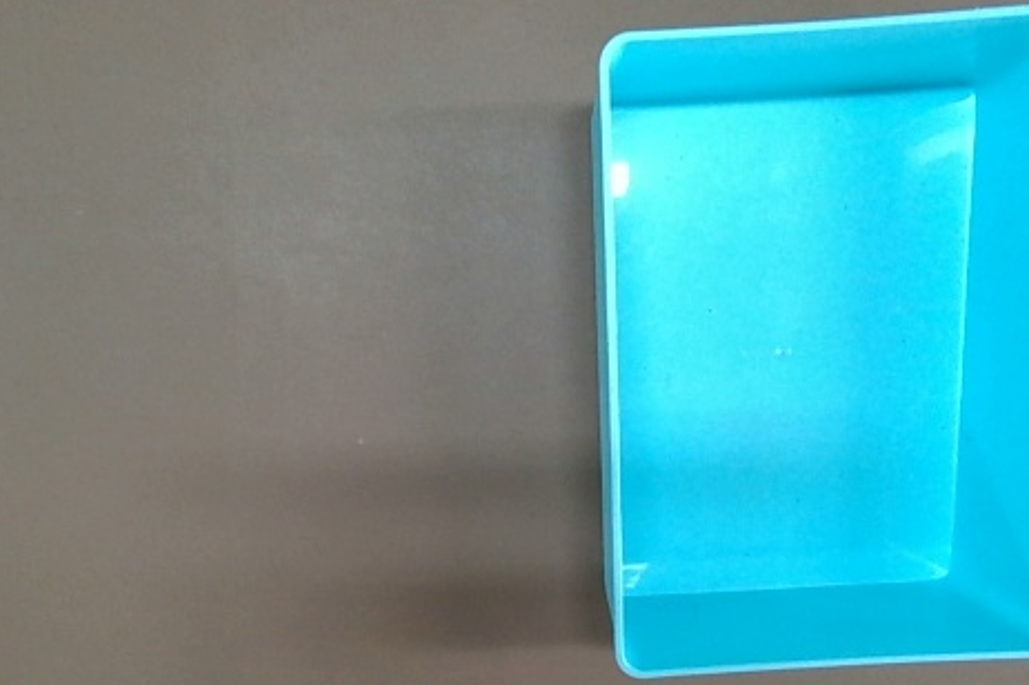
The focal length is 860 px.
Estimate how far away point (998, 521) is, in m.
0.497
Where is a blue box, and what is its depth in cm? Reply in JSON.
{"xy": [854, 210], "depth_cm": 50.6}
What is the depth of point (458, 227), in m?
0.512
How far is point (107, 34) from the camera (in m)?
0.494
